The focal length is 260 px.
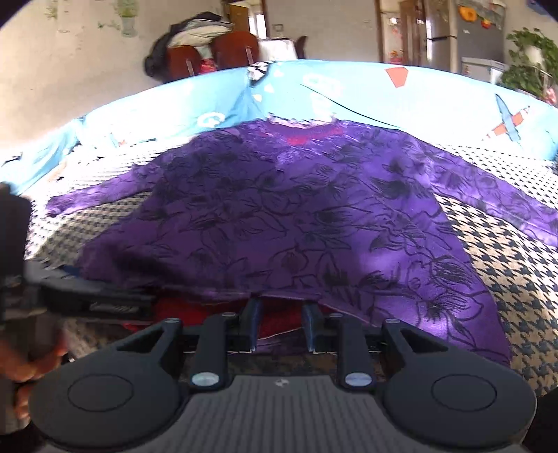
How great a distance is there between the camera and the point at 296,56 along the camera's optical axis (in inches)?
67.20

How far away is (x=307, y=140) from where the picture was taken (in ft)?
1.535

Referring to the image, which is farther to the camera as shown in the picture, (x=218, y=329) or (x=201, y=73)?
(x=201, y=73)

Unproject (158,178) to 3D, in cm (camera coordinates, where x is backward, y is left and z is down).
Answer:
(-42.6, 22.2, -11.6)

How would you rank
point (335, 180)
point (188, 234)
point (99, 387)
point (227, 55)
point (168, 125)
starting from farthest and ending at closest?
point (227, 55) > point (168, 125) > point (335, 180) > point (188, 234) > point (99, 387)

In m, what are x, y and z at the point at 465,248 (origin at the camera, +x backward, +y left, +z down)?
(-0.228, -0.198, 0.007)

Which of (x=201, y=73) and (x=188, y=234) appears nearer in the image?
(x=188, y=234)

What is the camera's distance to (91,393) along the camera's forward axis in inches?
1.61

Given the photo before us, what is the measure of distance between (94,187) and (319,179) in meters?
0.495

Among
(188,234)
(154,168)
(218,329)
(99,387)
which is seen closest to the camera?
(99,387)

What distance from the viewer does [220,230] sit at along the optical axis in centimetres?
28.6

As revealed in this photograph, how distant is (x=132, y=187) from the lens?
1.436 feet

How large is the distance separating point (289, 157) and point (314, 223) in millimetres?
187

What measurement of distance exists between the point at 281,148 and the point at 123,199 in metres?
0.312

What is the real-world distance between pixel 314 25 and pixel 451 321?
4.376 m

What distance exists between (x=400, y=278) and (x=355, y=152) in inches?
11.09

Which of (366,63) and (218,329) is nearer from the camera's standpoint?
(218,329)

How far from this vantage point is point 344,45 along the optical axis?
9.986 ft

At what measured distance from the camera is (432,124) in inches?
18.46

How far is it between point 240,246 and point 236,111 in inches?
17.84

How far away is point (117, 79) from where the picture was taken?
47.65 inches

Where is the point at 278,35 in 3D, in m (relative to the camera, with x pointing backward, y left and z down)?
(-3.152, 0.034, -3.269)

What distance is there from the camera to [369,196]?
1.004ft
